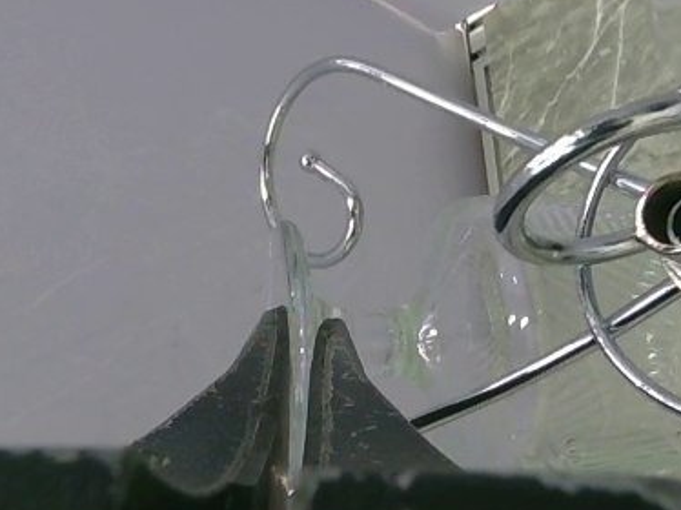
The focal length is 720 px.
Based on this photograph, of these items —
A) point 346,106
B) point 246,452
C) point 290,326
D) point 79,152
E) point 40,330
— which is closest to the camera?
point 246,452

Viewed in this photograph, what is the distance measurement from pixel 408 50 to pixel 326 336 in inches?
20.83

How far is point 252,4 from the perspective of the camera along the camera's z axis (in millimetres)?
515

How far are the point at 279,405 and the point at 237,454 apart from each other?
0.72 inches

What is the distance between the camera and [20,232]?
0.368 meters

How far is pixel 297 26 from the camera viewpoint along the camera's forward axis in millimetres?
539

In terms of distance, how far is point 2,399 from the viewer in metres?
0.342

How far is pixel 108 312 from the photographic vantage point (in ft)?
1.265

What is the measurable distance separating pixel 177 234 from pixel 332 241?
0.117 metres

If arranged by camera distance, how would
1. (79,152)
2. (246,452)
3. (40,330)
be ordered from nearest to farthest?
(246,452) → (40,330) → (79,152)

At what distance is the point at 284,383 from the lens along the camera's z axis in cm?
10.5

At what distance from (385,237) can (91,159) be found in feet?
0.725

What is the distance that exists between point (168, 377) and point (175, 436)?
0.324m

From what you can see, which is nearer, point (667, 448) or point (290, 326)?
point (290, 326)

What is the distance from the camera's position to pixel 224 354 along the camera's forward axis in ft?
1.387

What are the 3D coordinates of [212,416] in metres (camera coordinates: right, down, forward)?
(-0.016, 0.021, 0.092)

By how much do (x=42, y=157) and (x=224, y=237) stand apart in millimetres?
116

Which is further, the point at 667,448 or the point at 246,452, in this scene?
the point at 667,448

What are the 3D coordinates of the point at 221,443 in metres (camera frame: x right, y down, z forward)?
(-0.014, 0.022, 0.082)

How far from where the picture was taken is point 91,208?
0.396 m

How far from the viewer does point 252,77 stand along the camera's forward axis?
1.627 feet

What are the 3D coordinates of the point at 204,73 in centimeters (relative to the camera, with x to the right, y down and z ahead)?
(-9.0, -12.0, 47.1)

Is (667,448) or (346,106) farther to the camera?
(346,106)
